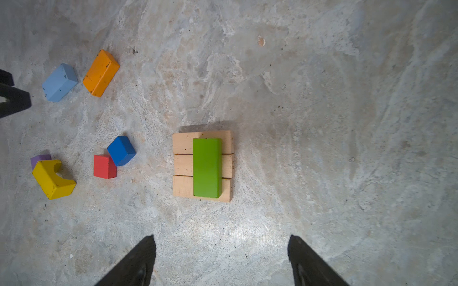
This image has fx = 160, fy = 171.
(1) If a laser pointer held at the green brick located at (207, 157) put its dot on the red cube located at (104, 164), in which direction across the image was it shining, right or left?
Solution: Left
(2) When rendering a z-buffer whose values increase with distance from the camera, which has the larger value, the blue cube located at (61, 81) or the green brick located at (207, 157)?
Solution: The blue cube
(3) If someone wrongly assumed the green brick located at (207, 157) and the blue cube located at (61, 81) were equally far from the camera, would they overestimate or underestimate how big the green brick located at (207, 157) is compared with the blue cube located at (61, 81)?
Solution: Overestimate
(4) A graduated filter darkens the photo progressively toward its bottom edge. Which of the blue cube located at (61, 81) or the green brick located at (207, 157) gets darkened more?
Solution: The green brick
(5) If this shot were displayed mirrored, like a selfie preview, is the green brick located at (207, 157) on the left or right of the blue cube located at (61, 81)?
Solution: Left
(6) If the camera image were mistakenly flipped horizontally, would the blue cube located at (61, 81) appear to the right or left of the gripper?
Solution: Right
